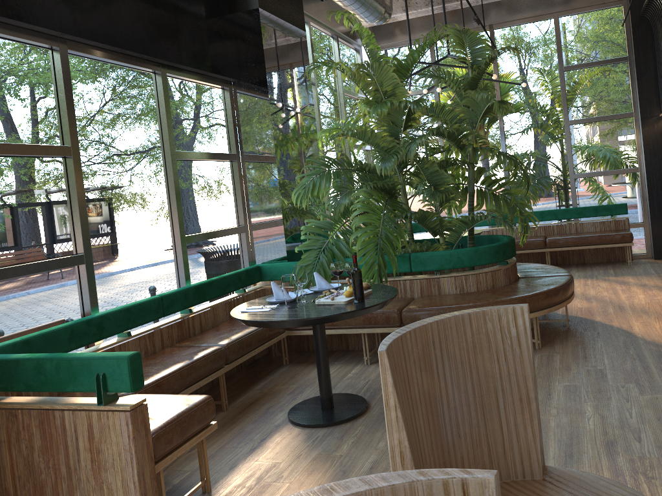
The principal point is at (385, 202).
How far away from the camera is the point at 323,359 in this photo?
12.4 feet

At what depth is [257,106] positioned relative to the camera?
5.51 m

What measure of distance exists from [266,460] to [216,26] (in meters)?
3.80

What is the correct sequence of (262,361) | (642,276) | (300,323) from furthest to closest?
(642,276) > (262,361) > (300,323)

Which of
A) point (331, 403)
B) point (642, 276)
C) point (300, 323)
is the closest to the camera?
point (300, 323)

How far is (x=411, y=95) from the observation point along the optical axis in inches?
370

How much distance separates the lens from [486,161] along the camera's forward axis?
29.8 feet

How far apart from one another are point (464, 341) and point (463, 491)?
2.48 feet

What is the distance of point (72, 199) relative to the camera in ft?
12.2

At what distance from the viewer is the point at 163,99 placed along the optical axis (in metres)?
4.60

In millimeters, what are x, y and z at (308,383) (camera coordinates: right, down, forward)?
(-593, 1402, 4437)

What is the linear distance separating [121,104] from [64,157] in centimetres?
70

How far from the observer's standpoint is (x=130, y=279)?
4.15m

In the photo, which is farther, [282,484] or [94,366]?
[282,484]

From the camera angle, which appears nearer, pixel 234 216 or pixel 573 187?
pixel 234 216

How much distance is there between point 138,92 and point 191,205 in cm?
102

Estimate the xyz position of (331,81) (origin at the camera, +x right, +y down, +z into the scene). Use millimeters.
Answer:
(-777, -1714, 8161)

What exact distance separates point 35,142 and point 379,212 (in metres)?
2.67

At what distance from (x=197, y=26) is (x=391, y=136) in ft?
6.65

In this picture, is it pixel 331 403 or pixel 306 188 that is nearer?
pixel 331 403

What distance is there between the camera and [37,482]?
8.53 ft

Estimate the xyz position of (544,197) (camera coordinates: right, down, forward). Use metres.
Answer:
(2.44, -0.07, 8.86)

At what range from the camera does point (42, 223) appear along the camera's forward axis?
3.50 metres
